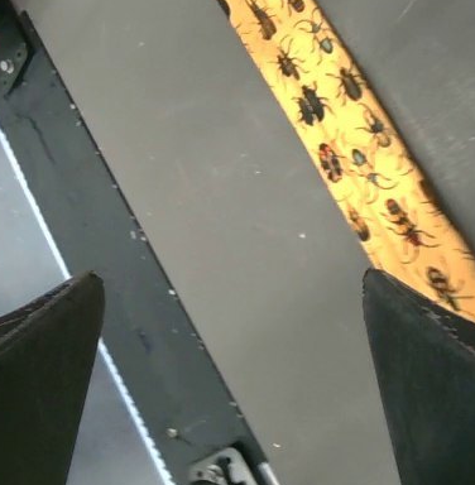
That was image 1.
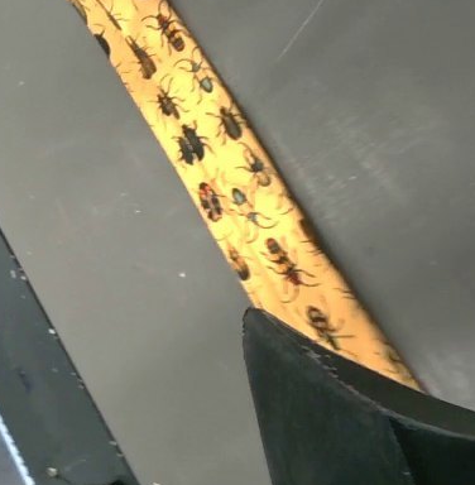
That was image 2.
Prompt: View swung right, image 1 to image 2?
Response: yes

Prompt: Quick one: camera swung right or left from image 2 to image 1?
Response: left

